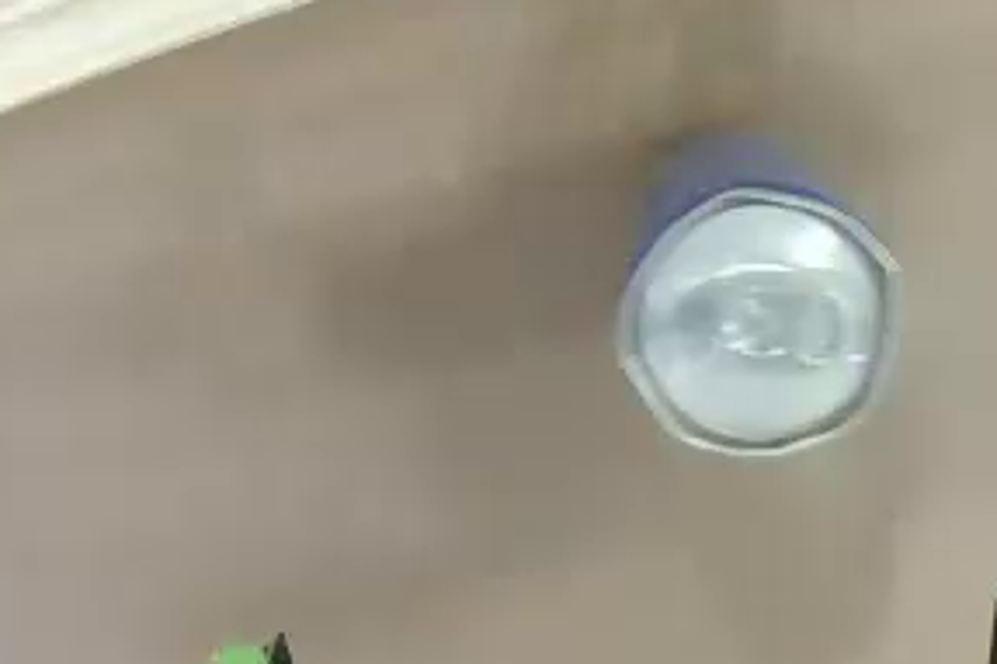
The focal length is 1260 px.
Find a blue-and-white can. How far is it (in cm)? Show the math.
Pixel: (759, 307)
Endpoints: (637, 264), (895, 344)
Span in pixels = √((895 − 637)² + (344 − 264)²) = 270 px
Real span ≈ 5.1 cm
Distance = focal length × real span ÷ span in pixels = 1260 × 5.1 ÷ 270 = 23.8 cm
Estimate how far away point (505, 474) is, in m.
0.38
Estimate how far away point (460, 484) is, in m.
0.38
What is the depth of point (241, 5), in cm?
31.5
